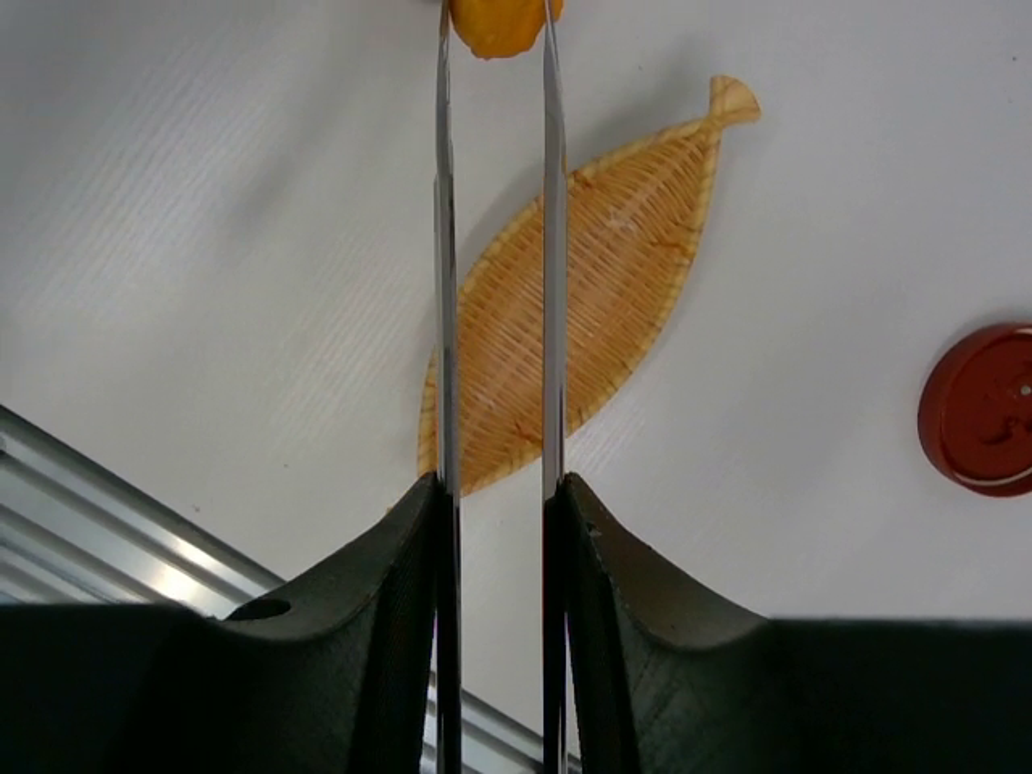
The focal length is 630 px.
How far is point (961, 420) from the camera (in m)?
0.416
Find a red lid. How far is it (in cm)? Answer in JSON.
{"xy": [979, 405], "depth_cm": 41.6}
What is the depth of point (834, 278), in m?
0.394
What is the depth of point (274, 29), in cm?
32.9
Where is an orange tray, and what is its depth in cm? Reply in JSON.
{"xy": [613, 274], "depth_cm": 37.0}
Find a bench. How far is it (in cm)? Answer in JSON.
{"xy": [808, 565], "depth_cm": 44.3}
